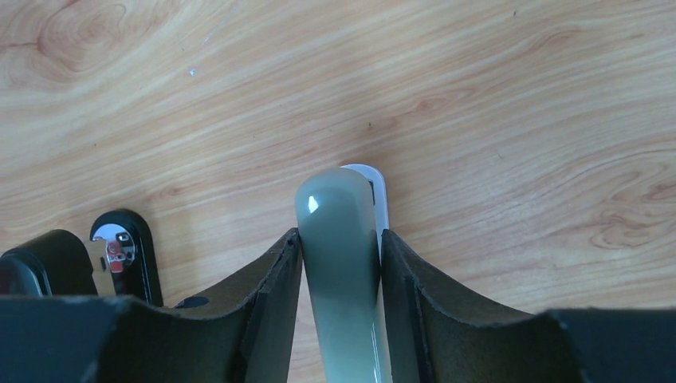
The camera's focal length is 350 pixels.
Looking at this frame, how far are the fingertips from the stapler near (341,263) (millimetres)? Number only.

23

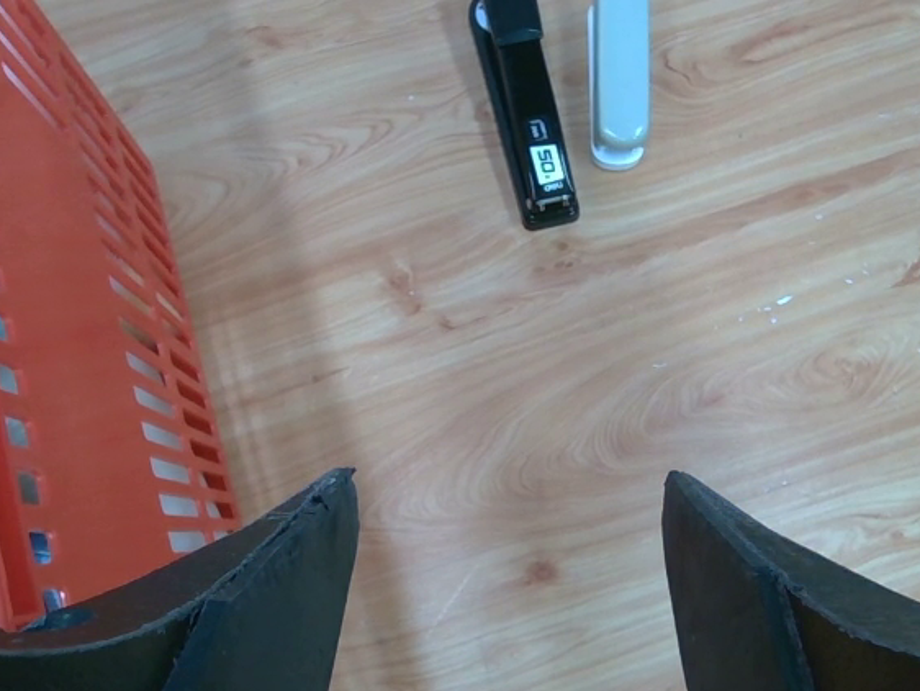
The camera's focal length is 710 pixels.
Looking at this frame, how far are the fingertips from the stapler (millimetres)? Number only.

271

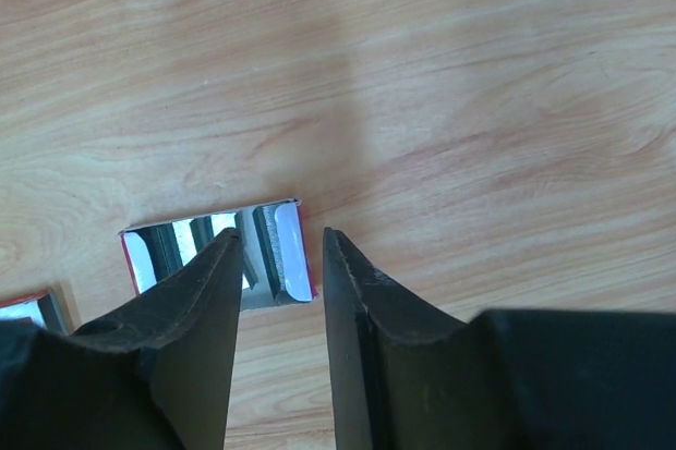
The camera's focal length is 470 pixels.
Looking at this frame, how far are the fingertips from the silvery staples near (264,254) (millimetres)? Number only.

25

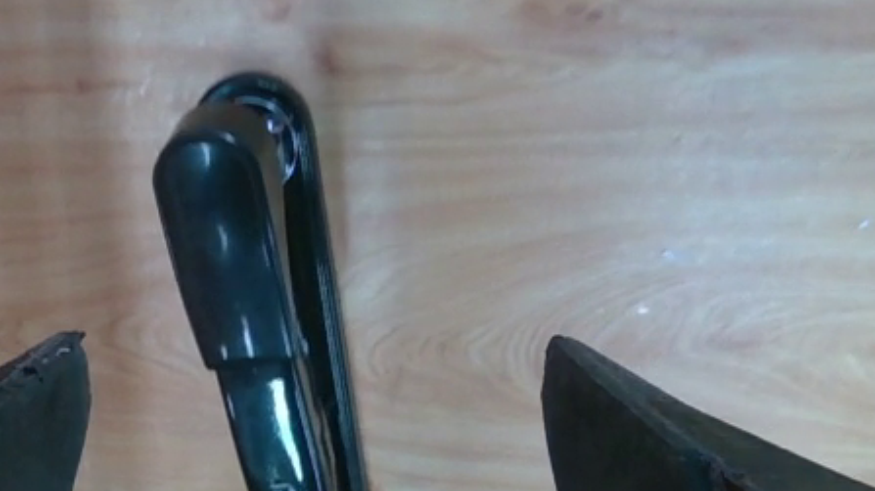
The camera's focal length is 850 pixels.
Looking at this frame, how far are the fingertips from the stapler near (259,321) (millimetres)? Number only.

62

